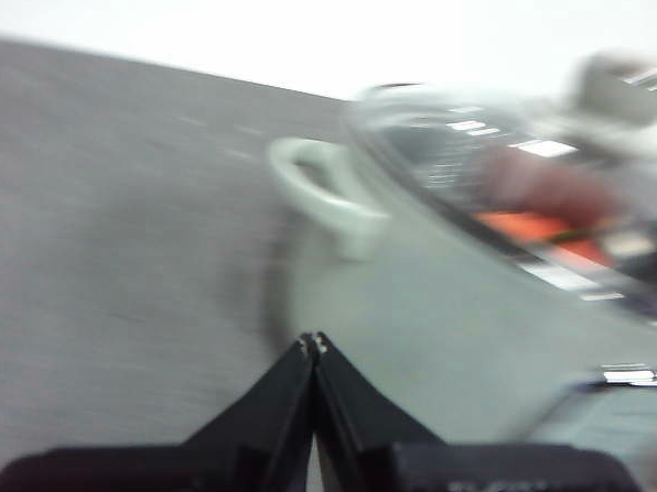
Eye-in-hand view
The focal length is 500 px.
To line the gripper up with the small orange-red pumpkin, it needs to move 12 cm right.
The gripper-frame vertical offset from the gripper line to the side handle comes out to 2 cm up.
Looking down the gripper's axis, the fingertips are behind the side handle by 8 cm.
For the fingertips to be even with the small orange-red pumpkin, the arm must advance 15 cm.
